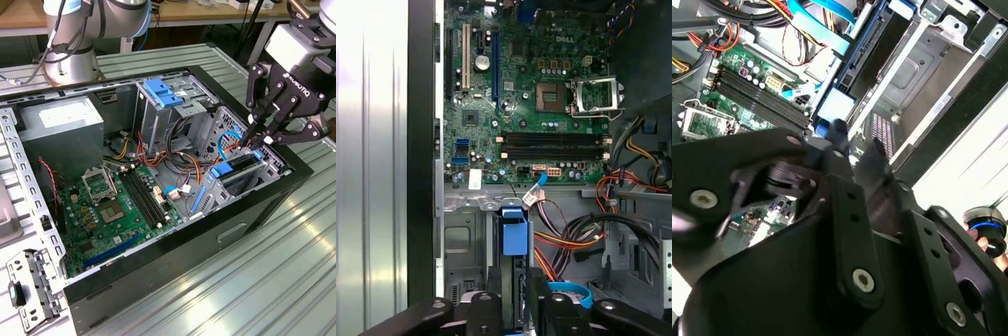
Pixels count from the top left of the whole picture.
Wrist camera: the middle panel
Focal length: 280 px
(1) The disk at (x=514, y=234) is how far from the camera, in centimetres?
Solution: 23.1cm
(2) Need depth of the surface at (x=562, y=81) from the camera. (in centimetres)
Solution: 39.2cm
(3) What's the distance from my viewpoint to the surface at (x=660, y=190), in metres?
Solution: 0.393m
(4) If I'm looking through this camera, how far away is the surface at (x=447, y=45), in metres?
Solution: 0.366m
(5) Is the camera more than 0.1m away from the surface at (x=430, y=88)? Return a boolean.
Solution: true
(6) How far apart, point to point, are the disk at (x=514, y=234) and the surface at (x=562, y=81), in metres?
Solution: 0.250m
